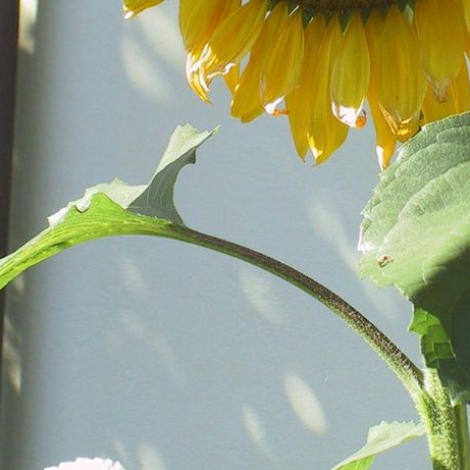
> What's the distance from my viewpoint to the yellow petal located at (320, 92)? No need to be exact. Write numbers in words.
One hundred seventeen centimetres
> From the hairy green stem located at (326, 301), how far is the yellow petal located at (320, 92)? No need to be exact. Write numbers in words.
Eleven centimetres
